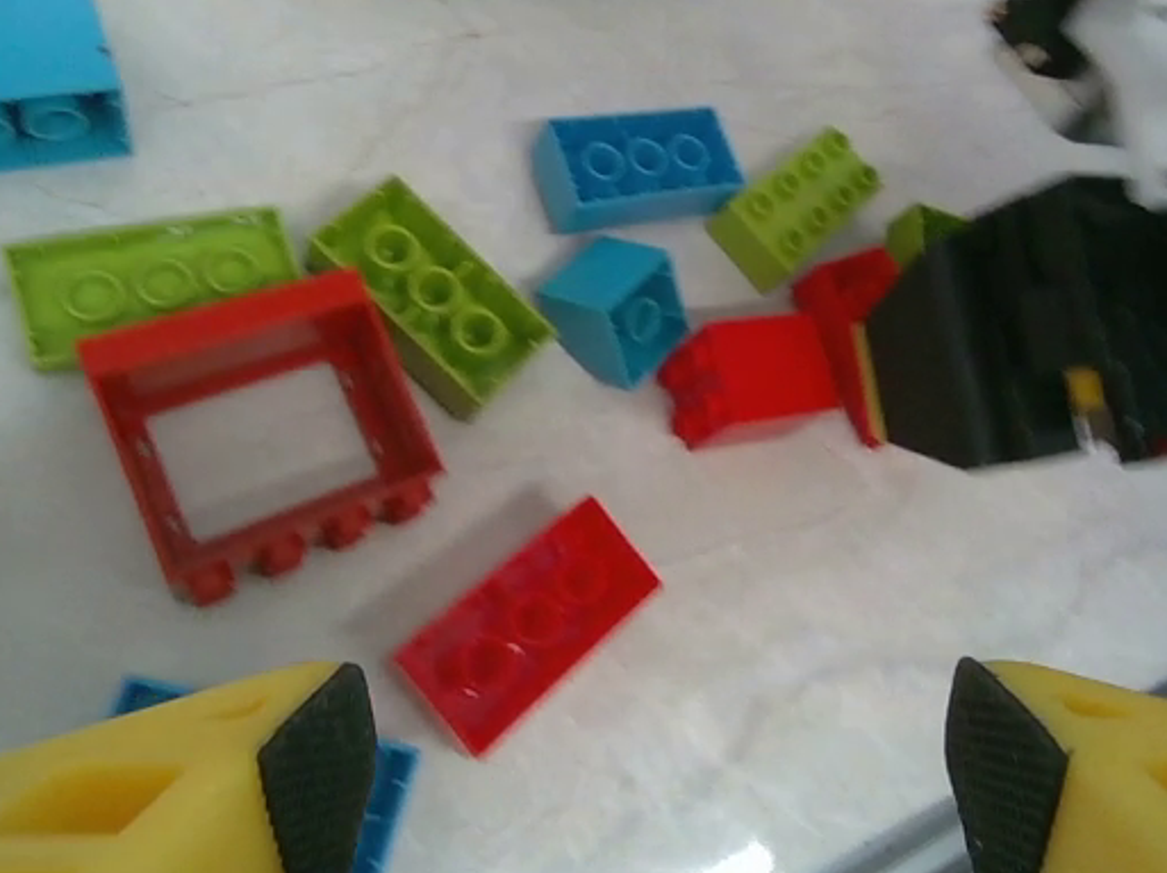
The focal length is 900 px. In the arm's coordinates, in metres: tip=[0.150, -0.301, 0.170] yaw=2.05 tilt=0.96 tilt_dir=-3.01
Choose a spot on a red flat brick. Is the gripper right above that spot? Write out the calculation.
Red flat brick: at (526, 621)
Going straight down, the gripper lands at: (406, 749)
Offset right in the picture ≈ 0.027 m
Offset up in the picture ≈ 0.029 m
Picture right, in the arm's axes = (cos(yaw), sin(yaw)) = (cos(2.05), sin(2.05)) = (-0.461, 0.887)
Picture up, in the arm's axes = (-sin(yaw), cos(yaw)) = (-0.887, -0.461)
Move = offset right × picture right + offset up × picture up = 0.027 × (-0.461, 0.887) + 0.029 × (-0.887, -0.461) = (-0.038, 0.011) m
New position = tip + move = (0.150, -0.301) + (-0.038, 0.011) = (0.112, -0.290) m
Distance to move = √((-0.038)² + 0.011²) = 0.040 m
Lined up (within 0.02 m)? 0.040 ≥ 0.02, so no
